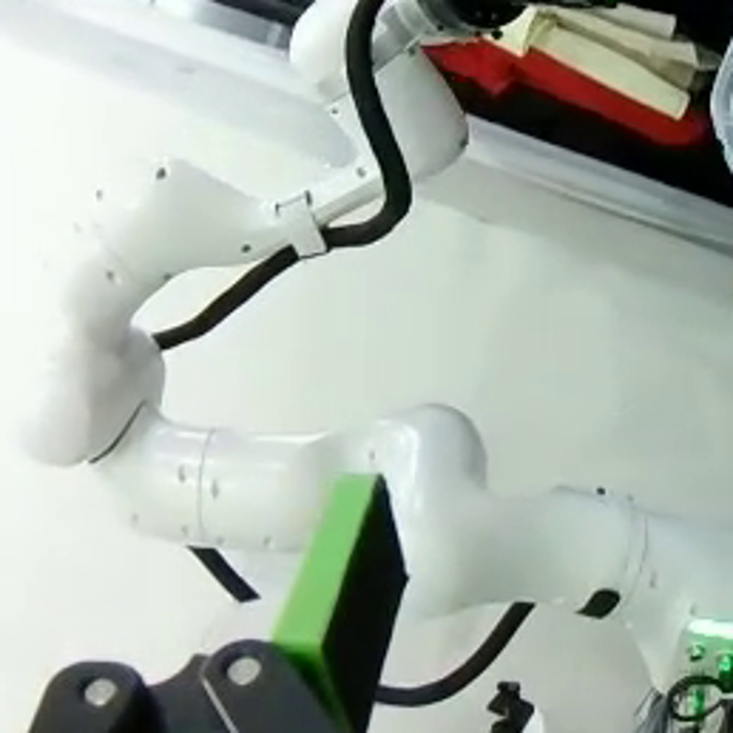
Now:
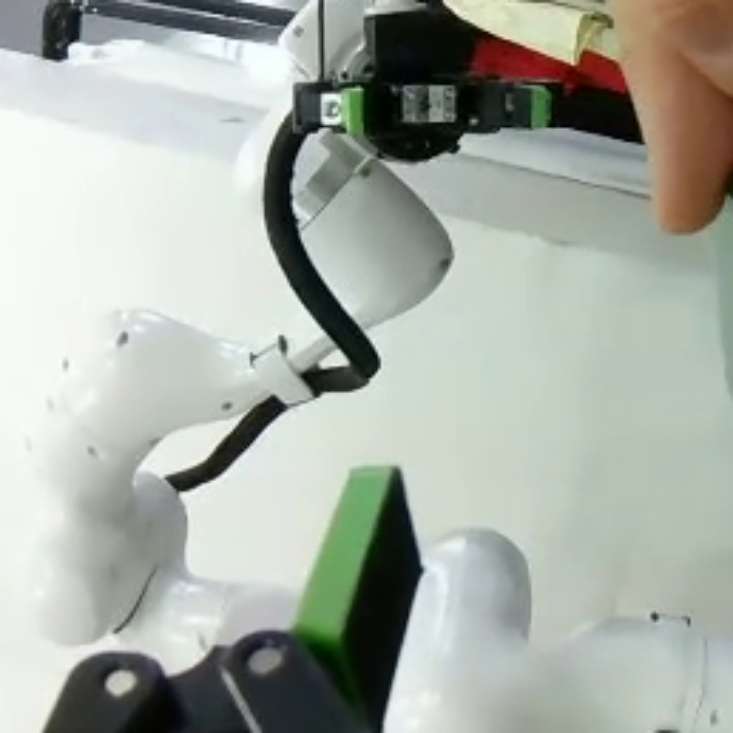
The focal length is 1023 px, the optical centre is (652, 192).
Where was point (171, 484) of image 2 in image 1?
[156, 341]
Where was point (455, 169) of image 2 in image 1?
hidden
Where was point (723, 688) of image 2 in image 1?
[662, 552]
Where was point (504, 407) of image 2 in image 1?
[408, 376]
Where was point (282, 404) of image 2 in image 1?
[294, 256]
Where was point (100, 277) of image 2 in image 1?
[34, 204]
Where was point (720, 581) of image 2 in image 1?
hidden
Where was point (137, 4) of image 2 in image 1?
out of view
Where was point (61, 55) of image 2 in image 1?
out of view
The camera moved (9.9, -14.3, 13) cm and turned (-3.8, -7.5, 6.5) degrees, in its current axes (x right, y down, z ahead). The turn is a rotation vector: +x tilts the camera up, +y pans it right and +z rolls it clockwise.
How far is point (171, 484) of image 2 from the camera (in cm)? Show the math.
In image 1: (156, 341)
Lens distortion: too large to triangulate
Depth by eye ~ 86.0 cm
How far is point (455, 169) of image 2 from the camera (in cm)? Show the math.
In image 1: hidden, so can't triangulate
Depth by eye ~ 196.4 cm
